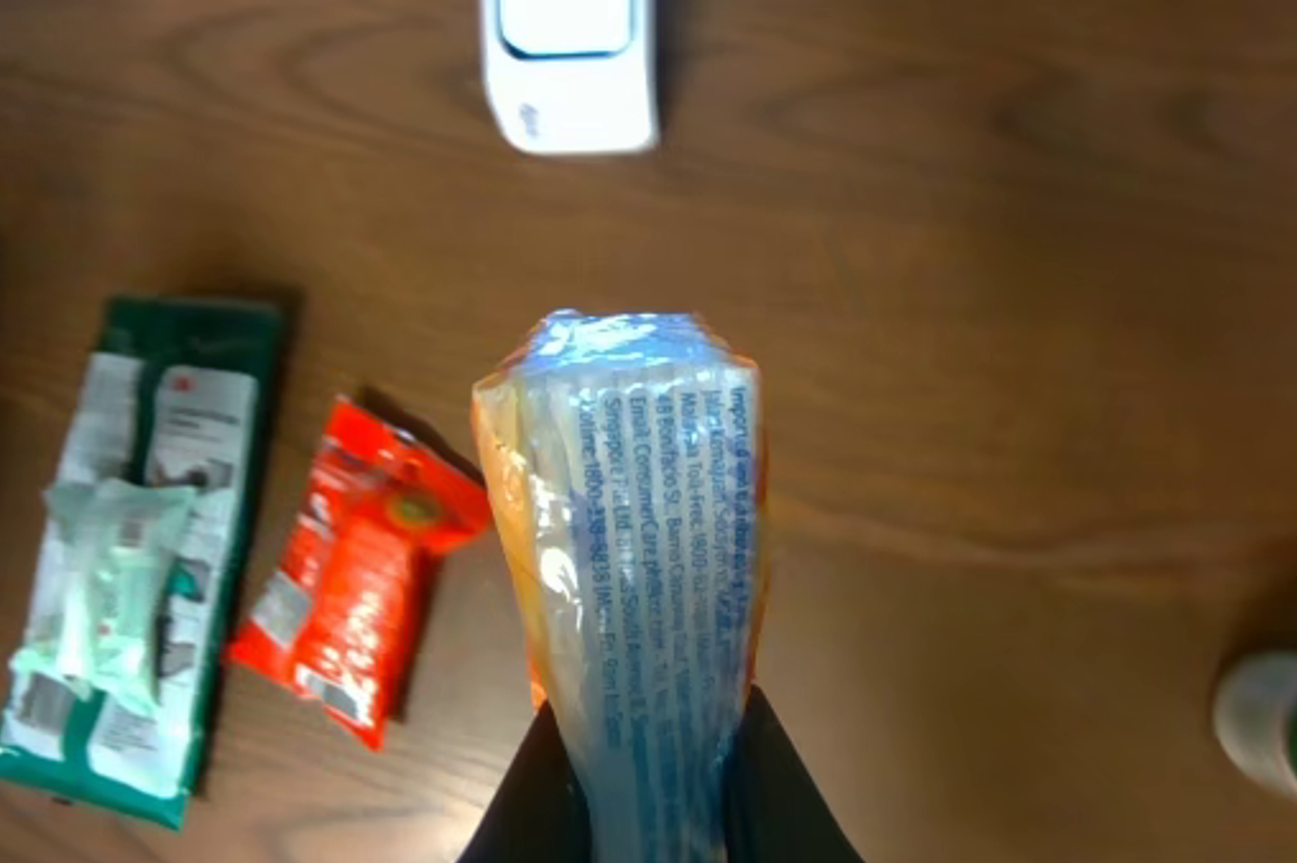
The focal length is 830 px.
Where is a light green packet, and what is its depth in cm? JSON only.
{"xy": [169, 420], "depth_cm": 48.4}
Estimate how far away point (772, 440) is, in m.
0.463
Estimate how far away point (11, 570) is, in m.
0.517
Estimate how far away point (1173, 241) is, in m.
0.446
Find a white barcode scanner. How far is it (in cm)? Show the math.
Pixel: (565, 47)
Endpoints: (486, 77), (652, 77)
Size in the image = 652 - 486 = 166 px
Real size ≈ 8.9 cm
Depth = focal length · real size / size in the image = 830 · 8.9 / 166 = 44.5 cm
